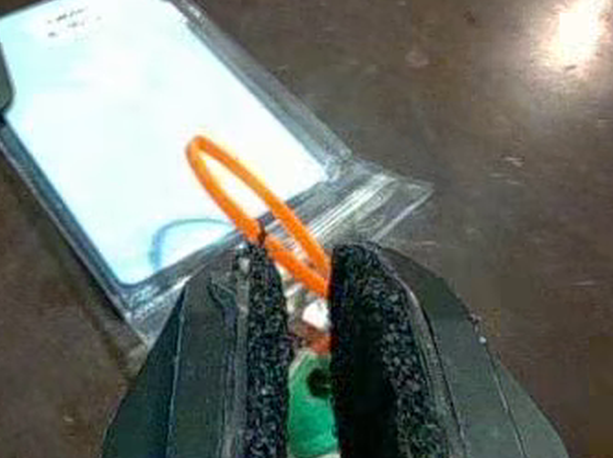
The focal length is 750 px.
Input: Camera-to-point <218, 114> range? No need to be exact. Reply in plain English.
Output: The camera sees point <218, 114> at a depth of 17 cm.
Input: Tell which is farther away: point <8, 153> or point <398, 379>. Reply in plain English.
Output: Between point <8, 153> and point <398, 379>, the object deeper in the scene is point <8, 153>.
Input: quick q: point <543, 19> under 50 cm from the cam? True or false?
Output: true
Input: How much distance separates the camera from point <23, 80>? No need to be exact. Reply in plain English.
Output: The camera is separated from point <23, 80> by 16 cm.
